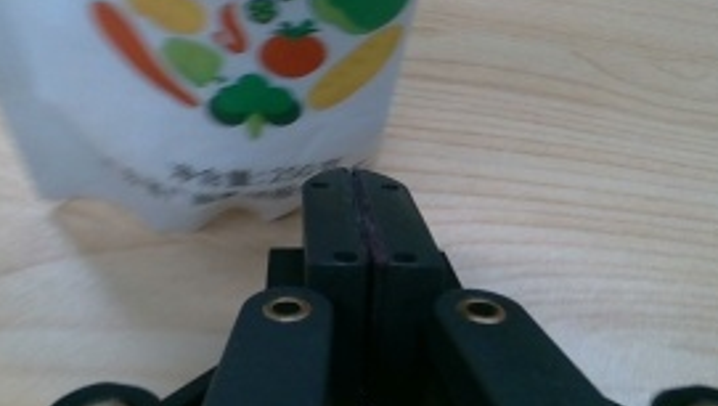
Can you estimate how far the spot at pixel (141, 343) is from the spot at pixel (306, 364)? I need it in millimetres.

75

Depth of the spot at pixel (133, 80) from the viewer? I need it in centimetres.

9.7

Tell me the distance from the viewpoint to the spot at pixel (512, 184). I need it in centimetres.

15.8

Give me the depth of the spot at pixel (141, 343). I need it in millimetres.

123

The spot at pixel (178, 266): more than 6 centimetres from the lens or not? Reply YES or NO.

YES

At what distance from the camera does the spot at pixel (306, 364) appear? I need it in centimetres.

6.3

